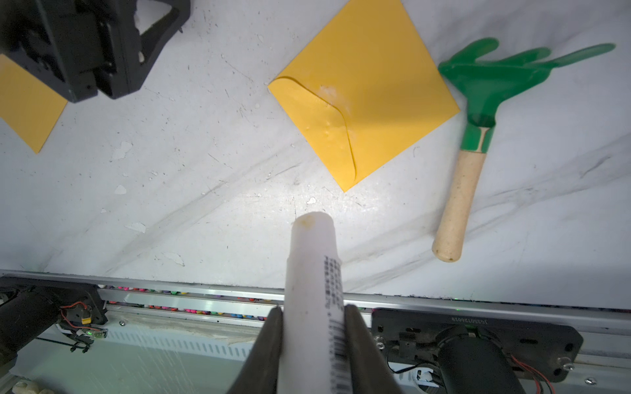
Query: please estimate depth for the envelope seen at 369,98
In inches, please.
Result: approximately 7.0 in
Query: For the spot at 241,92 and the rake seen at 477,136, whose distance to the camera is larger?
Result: the spot at 241,92
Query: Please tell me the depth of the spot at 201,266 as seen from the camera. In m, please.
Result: approximately 0.279 m
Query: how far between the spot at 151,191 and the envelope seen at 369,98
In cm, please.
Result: approximately 24.8 cm
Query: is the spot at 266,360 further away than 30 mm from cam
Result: yes
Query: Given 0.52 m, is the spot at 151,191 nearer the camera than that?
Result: yes
